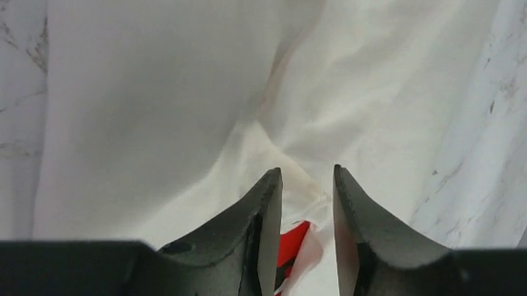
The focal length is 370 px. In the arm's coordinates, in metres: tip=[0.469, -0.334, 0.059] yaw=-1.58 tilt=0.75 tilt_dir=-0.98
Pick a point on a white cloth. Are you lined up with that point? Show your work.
White cloth: pixel (416, 44)
Going straight down, the gripper lands at: (256, 141)
Gap right in the picture ≈ 0.111 m
Gap up in the picture ≈ 0.028 m
Picture right, in the arm's axes = (cos(yaw), sin(yaw)) = (cos(-1.58), sin(-1.58)) = (-0.009, -1.000)
Picture up, in the arm's axes = (-sin(yaw), cos(yaw)) = (1.000, -0.009)
Move = gap right · picture right + gap up · picture up = 0.111 · (-0.009, -1.000) + 0.028 · (1.000, -0.009) = (0.027, -0.111) m
Target = tip + move = (0.469, -0.334) + (0.027, -0.111) = (0.496, -0.445) m
Length of the move = √(0.027² + (-0.111)²) = 0.114 m
Lined up (within 0.02 m)? 0.114 ≥ 0.02, so no
